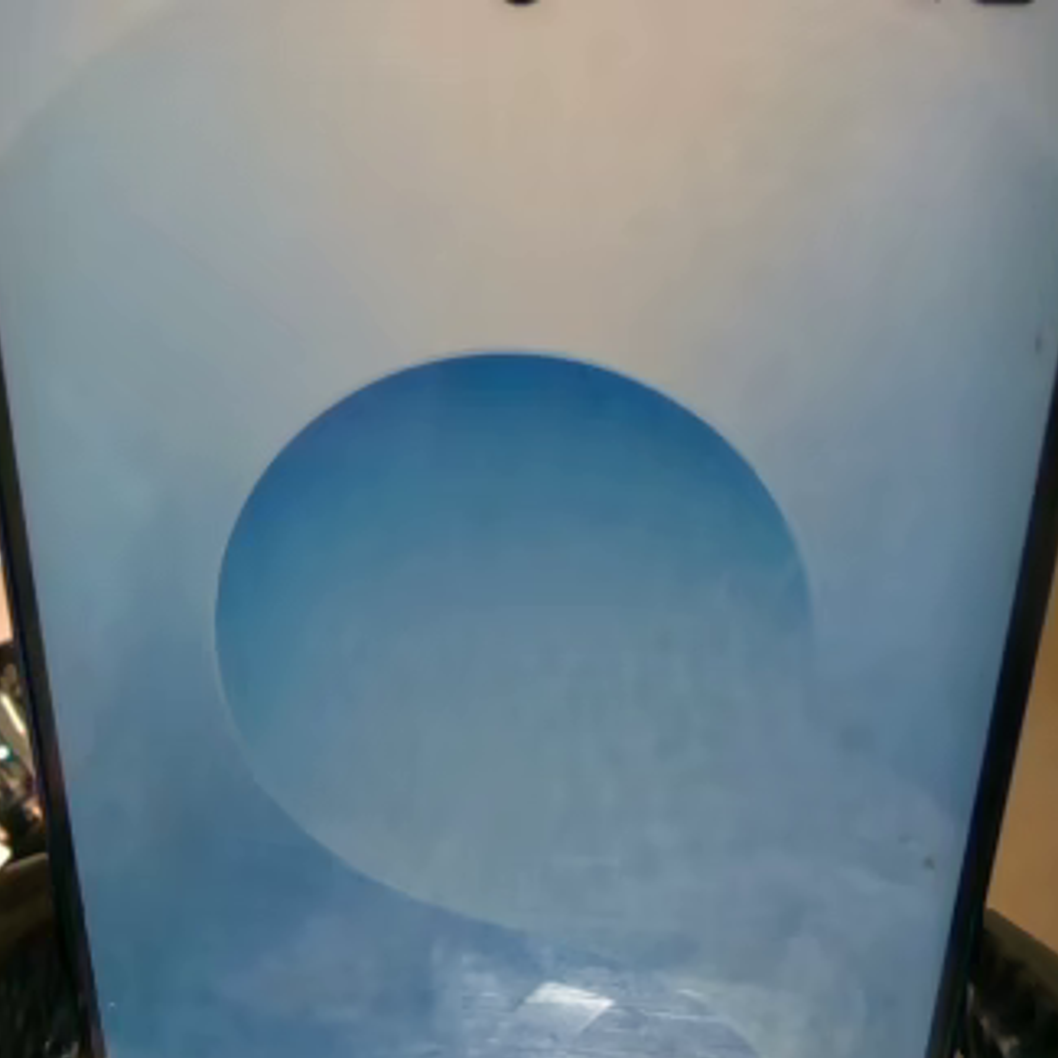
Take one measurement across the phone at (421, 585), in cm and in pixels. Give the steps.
True span ≈ 7.1 cm
Opposite edges: (11, 585), (1043, 585)
Apparent span = 1043 − 11 = 1032 px
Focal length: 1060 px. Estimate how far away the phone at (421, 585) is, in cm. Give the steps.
Depth = focal length × true span ÷ apparent span = 1060 × 7.1 ÷ 1032 = 7.3 cm
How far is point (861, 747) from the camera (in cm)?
7.7
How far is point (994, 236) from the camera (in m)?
0.065
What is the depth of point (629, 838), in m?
0.080
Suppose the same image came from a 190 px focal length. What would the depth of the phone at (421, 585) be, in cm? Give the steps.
Depth = focal length × true span ÷ apparent span = 190 × 7.1 ÷ 1032 = 1.3 cm
